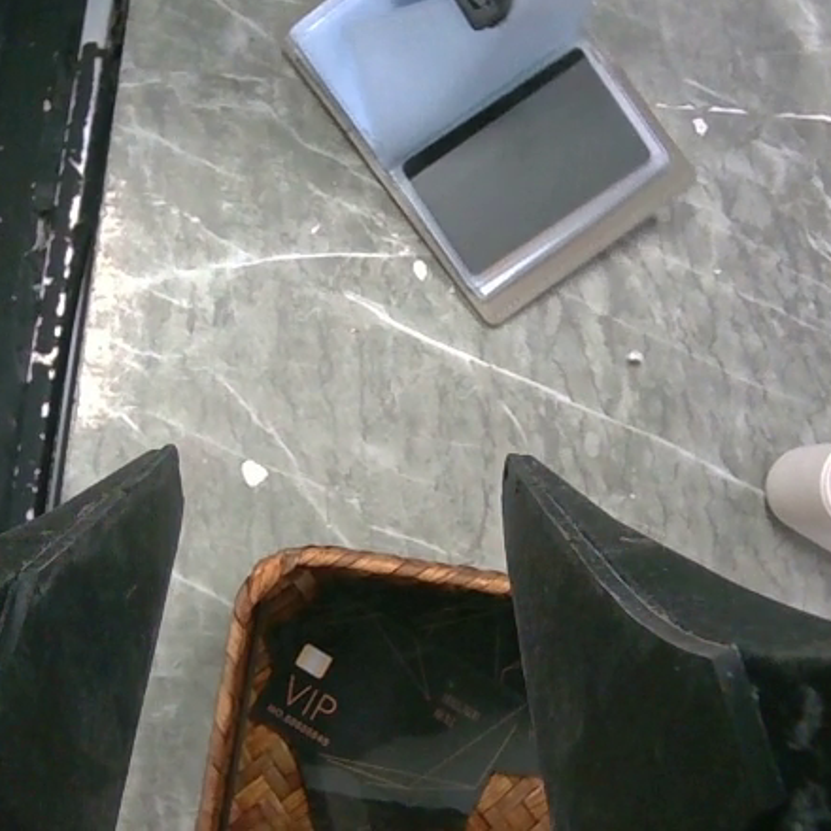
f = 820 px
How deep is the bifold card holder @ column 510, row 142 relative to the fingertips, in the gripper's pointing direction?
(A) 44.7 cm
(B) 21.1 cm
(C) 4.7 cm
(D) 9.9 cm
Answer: (B) 21.1 cm
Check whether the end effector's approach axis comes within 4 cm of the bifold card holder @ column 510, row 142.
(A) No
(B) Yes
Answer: (A) No
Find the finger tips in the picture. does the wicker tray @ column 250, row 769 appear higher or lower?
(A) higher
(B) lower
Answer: (B) lower
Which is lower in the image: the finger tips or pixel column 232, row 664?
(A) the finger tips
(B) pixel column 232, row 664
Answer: (B) pixel column 232, row 664
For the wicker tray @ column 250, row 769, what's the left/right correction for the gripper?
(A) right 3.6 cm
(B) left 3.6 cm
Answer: (B) left 3.6 cm
